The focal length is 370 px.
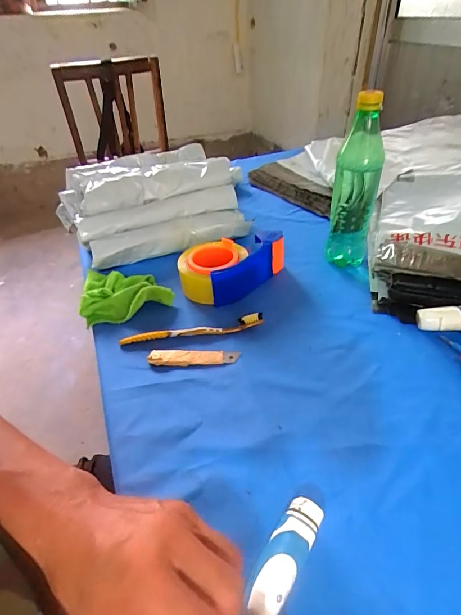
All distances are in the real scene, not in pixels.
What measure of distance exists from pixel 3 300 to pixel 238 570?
1.726m

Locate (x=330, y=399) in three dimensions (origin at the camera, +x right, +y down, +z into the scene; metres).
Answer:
(0.108, 0.100, 0.402)

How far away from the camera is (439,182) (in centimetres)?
69.9

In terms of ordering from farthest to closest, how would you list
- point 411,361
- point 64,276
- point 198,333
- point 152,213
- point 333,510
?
point 64,276 → point 152,213 → point 198,333 → point 411,361 → point 333,510

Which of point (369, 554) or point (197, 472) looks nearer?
point (369, 554)

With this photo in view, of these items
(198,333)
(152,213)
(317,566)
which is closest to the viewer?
(317,566)

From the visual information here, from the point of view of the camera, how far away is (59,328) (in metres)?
1.552

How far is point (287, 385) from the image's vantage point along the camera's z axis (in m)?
0.417

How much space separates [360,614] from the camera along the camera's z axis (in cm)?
26.3

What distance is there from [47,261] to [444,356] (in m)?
1.998

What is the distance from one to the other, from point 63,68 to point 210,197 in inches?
38.30

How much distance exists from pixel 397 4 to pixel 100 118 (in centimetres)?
127.4

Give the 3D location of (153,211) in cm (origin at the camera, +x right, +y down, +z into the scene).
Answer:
(-13.4, -16.6, 64.6)

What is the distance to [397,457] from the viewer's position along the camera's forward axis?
0.346 m

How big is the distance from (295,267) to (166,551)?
1.524 feet

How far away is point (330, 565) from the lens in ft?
0.933

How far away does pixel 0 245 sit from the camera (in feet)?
7.276

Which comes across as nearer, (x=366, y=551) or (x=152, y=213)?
(x=366, y=551)

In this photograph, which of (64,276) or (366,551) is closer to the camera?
(366,551)

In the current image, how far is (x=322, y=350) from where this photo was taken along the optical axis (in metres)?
0.458

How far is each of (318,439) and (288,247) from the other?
357mm

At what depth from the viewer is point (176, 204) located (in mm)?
655

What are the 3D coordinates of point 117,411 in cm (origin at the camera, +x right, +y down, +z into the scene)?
(-12.2, 11.2, 40.4)
